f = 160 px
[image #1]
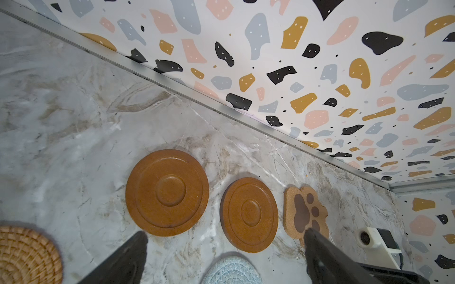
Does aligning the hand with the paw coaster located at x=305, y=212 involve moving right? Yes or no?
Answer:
yes
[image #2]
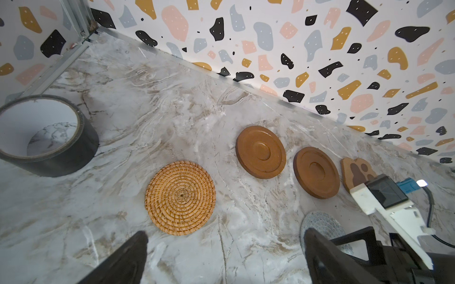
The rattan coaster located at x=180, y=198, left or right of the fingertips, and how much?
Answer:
7cm to the left
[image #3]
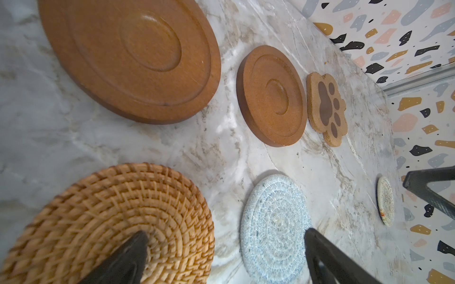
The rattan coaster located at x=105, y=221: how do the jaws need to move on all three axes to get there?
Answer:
7cm to the left, 1cm up and 0cm forward
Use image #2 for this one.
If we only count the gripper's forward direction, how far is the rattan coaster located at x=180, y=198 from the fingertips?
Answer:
approximately 13cm
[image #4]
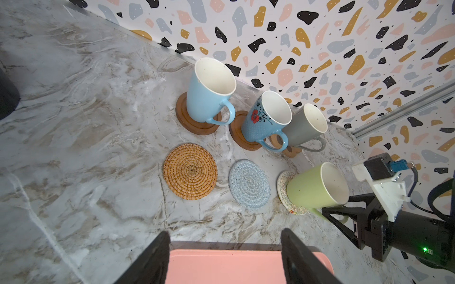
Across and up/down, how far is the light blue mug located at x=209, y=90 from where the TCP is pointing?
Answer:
2cm to the left and 5cm up
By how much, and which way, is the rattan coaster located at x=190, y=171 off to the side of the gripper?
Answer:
6cm to the left
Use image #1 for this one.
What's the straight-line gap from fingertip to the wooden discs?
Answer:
approximately 15cm
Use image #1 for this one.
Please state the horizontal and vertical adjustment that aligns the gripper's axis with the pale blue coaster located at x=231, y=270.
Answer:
1cm to the right and 16cm down
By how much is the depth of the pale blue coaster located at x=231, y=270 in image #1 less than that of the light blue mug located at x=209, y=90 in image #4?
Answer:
4cm
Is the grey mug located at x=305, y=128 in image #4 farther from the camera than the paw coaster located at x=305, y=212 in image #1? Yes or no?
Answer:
yes
